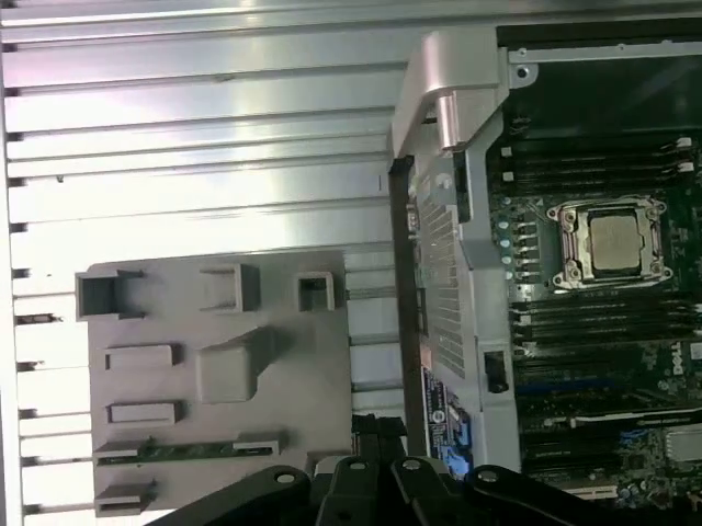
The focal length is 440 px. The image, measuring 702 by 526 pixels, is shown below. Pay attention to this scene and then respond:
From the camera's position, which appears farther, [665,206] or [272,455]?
[665,206]

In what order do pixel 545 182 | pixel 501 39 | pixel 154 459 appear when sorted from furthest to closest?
pixel 545 182 > pixel 154 459 > pixel 501 39

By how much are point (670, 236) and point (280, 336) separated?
34.0 cm

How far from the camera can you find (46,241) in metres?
0.370

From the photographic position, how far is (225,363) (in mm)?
225

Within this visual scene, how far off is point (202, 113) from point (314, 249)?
0.154 meters

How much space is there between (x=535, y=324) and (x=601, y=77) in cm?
19.1

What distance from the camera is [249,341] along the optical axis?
0.254m

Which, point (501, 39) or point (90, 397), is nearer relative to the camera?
point (501, 39)

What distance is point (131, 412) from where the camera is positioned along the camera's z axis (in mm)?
349

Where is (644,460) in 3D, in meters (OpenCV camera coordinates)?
(0.245, 0.159, 0.356)

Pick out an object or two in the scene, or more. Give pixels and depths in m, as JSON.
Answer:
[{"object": "gray plastic plate", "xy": [318, 362], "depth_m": 0.364}]

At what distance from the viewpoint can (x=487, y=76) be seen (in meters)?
0.211

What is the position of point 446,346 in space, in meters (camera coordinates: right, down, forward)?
(0.060, 0.047, 0.266)

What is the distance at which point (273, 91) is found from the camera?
379 mm

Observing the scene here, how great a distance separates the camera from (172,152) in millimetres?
375

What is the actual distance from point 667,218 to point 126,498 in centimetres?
49.4

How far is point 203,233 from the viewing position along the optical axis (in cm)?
37.2
